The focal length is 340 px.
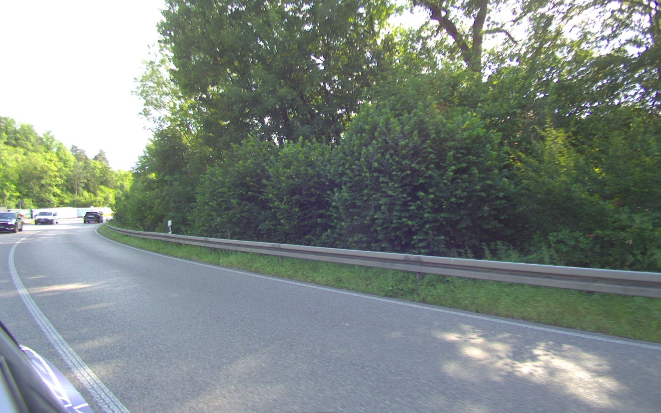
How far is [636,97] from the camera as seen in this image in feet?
22.2

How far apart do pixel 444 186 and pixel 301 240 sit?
485 cm

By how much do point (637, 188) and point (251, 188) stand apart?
38.2 ft

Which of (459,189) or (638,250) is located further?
(459,189)

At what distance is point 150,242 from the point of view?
17.3 m

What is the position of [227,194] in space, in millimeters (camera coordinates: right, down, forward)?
(-4007, -424, 13978)

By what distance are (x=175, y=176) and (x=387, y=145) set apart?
1476 centimetres

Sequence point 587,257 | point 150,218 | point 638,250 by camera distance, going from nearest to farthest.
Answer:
point 638,250 < point 587,257 < point 150,218

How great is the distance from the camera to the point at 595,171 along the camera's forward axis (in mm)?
7254

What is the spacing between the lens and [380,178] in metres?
8.61

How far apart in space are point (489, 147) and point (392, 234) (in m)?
3.10

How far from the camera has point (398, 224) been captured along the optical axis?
26.5 ft

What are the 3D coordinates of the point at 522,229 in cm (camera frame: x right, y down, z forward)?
(498, 60, 868)

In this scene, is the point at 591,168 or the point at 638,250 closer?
the point at 638,250

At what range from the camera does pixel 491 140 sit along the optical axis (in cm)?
863

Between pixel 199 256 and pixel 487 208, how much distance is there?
352 inches

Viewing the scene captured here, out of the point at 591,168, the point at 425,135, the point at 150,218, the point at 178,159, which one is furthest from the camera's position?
the point at 150,218

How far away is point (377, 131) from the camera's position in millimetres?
9413

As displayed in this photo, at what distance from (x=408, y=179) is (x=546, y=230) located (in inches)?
142

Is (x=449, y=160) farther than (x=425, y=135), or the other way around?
(x=425, y=135)

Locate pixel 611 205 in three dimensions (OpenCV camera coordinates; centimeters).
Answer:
(634, 1, 761)

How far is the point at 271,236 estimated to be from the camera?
12.6 metres

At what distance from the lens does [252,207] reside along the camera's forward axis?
12255 millimetres
